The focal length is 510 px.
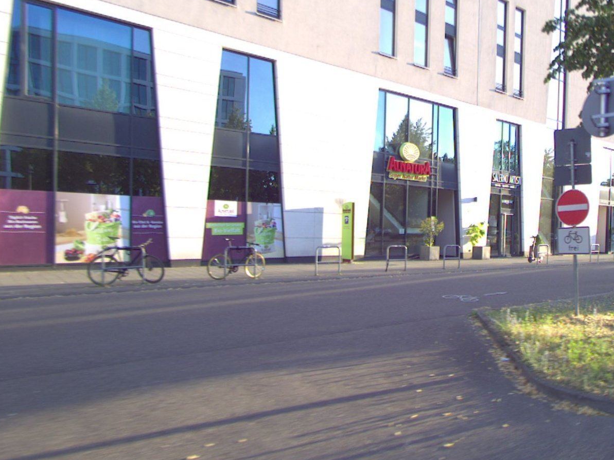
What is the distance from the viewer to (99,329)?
7.60 meters

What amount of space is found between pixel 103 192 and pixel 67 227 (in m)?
1.32

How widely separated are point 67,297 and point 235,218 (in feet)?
24.7

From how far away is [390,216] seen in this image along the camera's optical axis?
21.6 m

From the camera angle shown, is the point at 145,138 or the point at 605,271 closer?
the point at 145,138

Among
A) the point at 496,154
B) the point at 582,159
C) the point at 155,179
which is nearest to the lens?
the point at 155,179

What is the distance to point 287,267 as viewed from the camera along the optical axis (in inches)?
647

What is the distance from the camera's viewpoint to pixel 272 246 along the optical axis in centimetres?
1815

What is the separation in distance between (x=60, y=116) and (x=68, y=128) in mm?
345

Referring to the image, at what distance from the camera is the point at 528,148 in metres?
26.4

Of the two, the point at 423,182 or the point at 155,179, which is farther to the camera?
the point at 423,182

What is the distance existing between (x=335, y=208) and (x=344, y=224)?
68 cm

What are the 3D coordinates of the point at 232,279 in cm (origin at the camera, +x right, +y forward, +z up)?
(-184, 1321, -121)

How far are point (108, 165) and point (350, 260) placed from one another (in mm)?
8655

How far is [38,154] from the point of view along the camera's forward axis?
14.3 meters

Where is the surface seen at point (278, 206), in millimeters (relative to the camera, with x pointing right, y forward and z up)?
(-946, 18277, 782)

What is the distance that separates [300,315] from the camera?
884 cm

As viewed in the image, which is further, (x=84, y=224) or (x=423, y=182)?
(x=423, y=182)

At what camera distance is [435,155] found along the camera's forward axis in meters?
22.7

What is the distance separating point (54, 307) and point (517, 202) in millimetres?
24514

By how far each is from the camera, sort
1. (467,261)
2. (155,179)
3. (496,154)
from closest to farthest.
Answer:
(155,179), (467,261), (496,154)

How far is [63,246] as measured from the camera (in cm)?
1469

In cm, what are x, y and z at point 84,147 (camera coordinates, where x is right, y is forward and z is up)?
(-603, 1493, 219)
